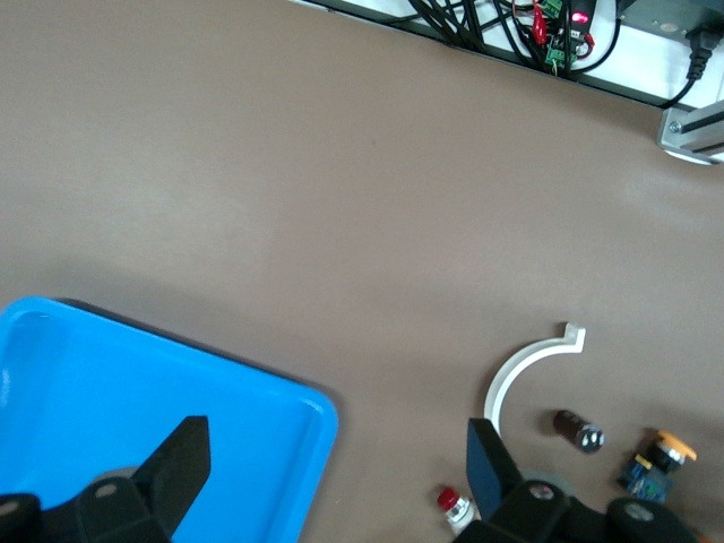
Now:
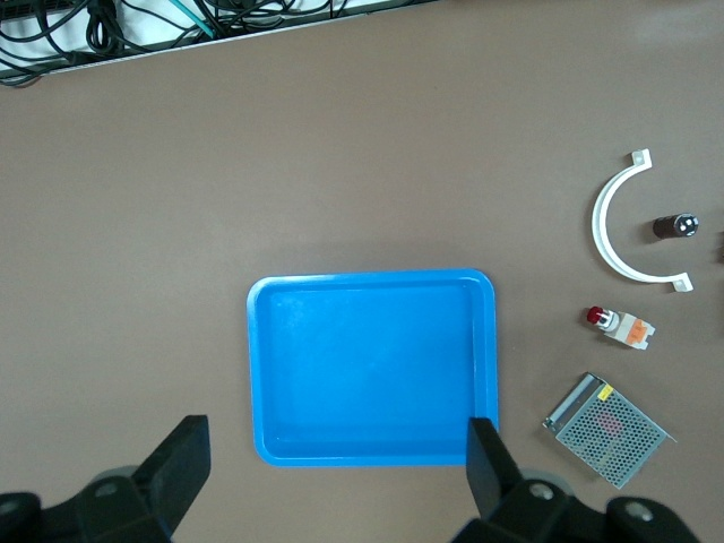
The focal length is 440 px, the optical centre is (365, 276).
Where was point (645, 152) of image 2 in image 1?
[581, 331]
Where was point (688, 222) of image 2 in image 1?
[593, 438]
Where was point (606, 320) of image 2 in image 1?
[459, 513]
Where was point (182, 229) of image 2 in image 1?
out of view
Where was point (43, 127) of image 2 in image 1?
out of view
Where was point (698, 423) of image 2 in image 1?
out of view
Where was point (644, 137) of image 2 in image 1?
[587, 311]
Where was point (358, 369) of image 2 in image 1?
[128, 458]
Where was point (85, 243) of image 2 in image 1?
out of view
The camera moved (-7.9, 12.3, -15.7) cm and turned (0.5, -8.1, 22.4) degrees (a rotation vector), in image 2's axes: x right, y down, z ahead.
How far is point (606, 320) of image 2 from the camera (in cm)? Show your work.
In image 1: (459, 513)
Lens distortion: small
Without the rotation = (459, 513) rotated by (-0.5, 8.1, -22.4) degrees = (617, 462)
Parallax in y = 462 - 320 = 142 px
Pixels from centre = 462 - 276 = 186 px
Depth = (focal length × move down - pixels from centre × move ahead) / parallax = (440 × 12.3 - 186 × (-15.7)) / 142 = (5412 - (-2920.2)) / 142 = 8332.2 / 142 = 58.7 cm
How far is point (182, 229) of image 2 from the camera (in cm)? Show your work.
In image 1: out of view, so can't triangulate
Estimated depth ≈ 63.2 cm
